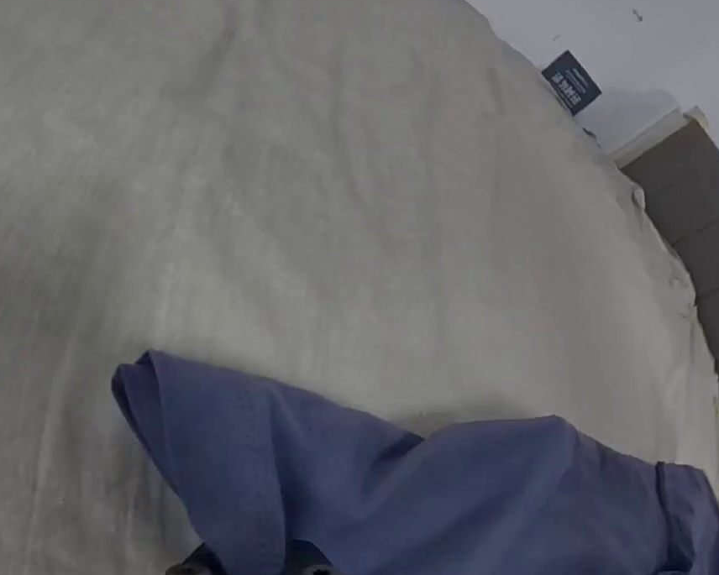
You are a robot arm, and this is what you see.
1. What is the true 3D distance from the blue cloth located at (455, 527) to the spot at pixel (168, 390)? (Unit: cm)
11.0
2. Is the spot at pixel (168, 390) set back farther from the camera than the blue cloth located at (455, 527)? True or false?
false
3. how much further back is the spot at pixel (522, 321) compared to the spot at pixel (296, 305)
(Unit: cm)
12.8
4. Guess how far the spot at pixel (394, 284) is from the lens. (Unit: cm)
20.6
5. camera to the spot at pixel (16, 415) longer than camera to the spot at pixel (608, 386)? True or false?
false
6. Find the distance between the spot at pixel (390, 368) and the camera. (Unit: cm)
18.0
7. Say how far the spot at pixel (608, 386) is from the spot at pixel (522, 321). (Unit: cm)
15.1
